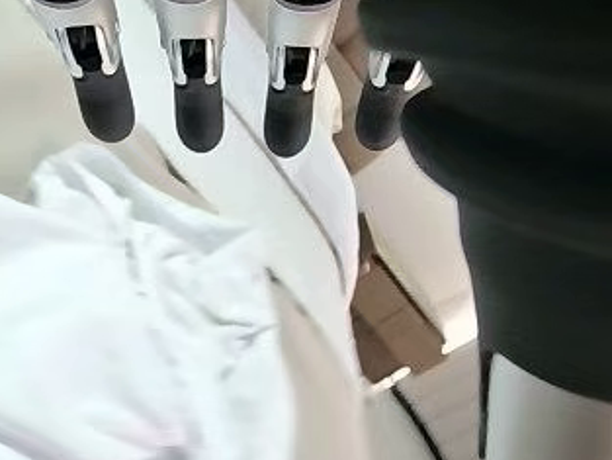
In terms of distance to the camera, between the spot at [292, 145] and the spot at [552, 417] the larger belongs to the spot at [292, 145].
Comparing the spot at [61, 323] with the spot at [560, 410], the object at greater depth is the spot at [61, 323].
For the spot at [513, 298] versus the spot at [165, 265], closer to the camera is the spot at [513, 298].
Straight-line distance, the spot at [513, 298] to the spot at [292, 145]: 12 centimetres.
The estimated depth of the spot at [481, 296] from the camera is 7 centimetres.
